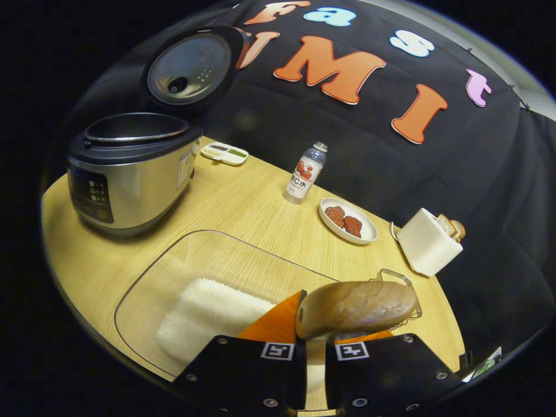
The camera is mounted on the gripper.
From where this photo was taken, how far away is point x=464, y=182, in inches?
20.5 inches
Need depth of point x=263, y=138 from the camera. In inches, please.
28.3 inches
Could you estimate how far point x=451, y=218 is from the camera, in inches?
24.4 inches
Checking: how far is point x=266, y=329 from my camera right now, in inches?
3.4 inches
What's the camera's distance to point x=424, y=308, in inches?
11.3 inches
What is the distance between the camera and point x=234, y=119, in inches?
27.5 inches
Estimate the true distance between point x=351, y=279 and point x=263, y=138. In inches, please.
26.0 inches
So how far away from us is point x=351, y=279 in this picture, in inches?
13.4 inches
